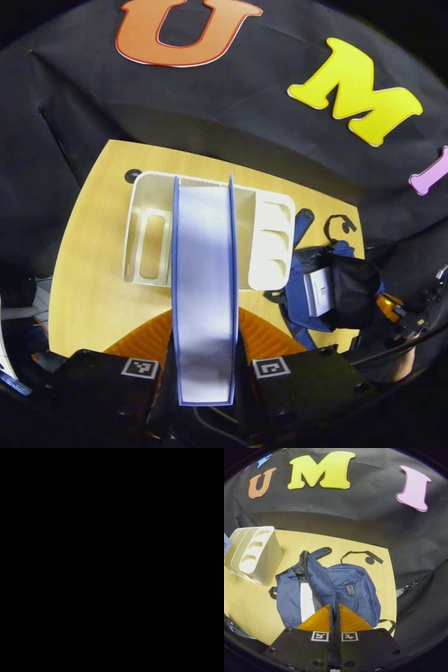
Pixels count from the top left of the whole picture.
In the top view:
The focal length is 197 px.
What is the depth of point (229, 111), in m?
0.421
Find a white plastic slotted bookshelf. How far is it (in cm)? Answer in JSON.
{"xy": [272, 239], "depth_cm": 38.6}
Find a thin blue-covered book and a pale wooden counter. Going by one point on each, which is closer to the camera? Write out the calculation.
Thin blue-covered book: pixel (205, 280), depth ≈ 11.1 cm
Pale wooden counter: pixel (91, 292), depth ≈ 38.4 cm
Depths: 11.1 < 38.4
Closer: thin blue-covered book
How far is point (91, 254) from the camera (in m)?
0.416
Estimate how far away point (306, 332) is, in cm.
47.1
